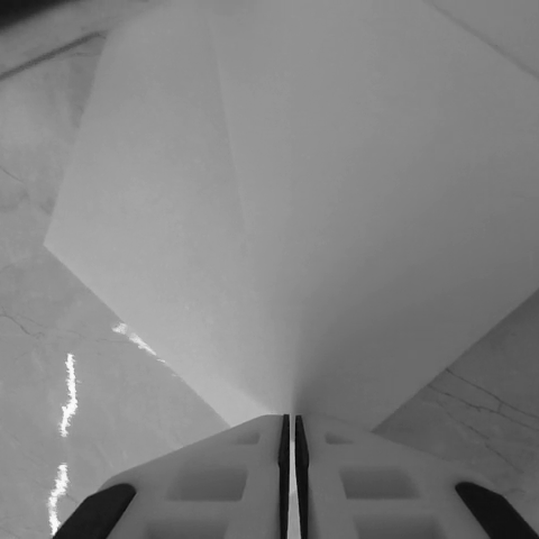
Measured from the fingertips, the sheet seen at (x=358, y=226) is 1.8 inches away.
